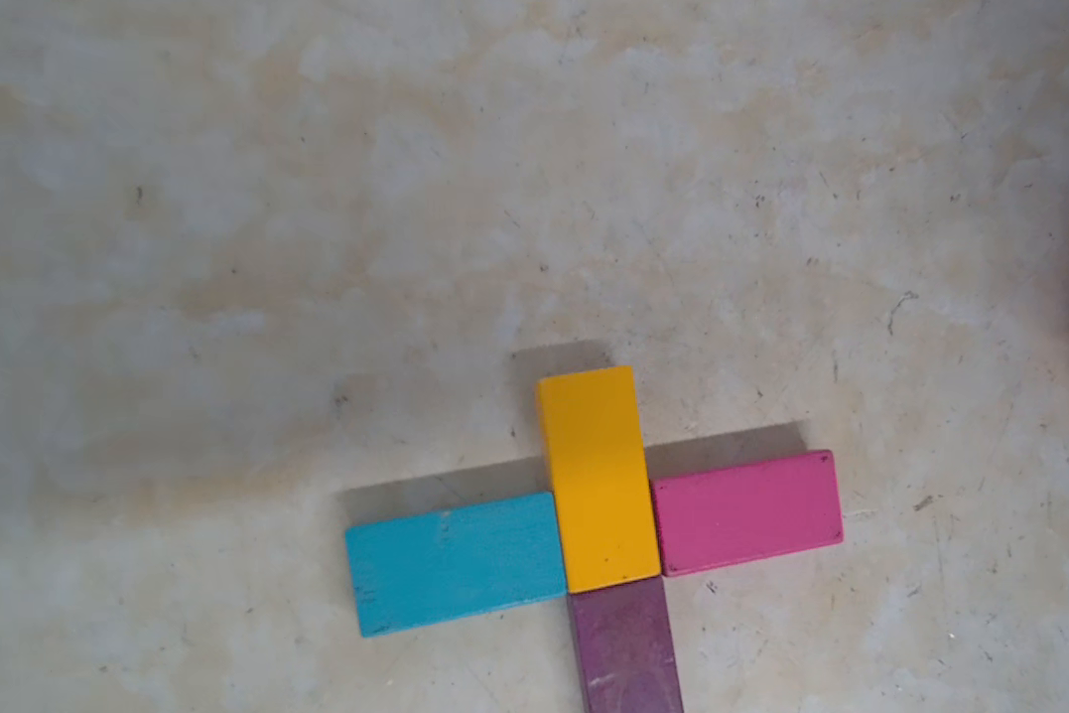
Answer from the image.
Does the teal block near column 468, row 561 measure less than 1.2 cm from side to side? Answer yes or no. no
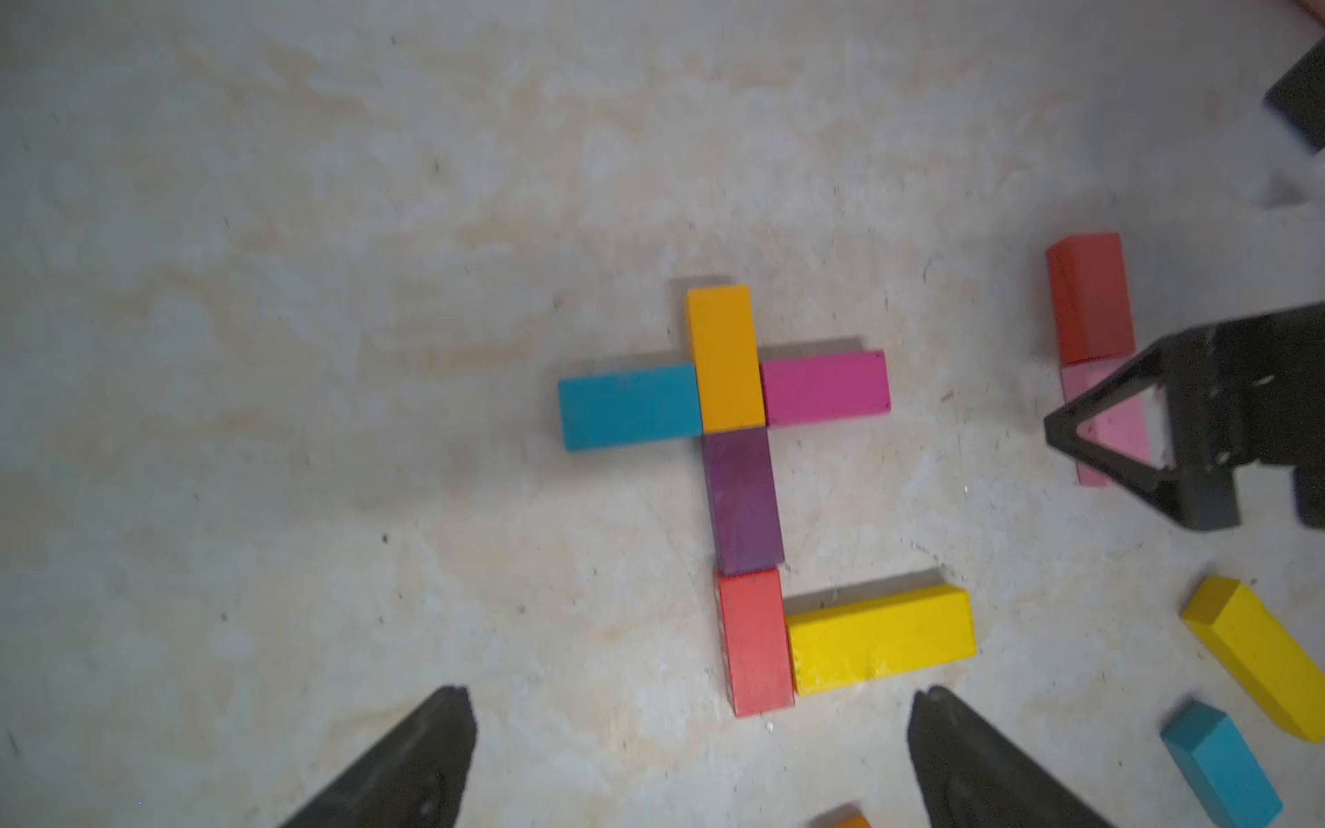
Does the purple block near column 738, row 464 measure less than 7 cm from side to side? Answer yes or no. yes
